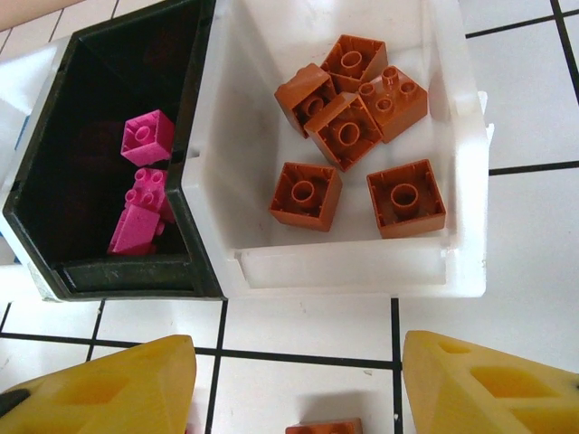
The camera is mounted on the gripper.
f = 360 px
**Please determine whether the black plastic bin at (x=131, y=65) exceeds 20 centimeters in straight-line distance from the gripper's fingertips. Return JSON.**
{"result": true}

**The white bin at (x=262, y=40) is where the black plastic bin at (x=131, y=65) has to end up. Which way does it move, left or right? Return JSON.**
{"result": "right"}

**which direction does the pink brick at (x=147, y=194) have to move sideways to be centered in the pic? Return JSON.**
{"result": "right"}

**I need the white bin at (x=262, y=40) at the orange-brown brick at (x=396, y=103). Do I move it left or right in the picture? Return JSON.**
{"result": "right"}

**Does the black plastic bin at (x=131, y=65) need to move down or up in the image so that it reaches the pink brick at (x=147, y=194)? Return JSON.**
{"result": "down"}

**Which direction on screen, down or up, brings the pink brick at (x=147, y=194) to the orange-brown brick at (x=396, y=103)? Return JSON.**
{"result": "up"}

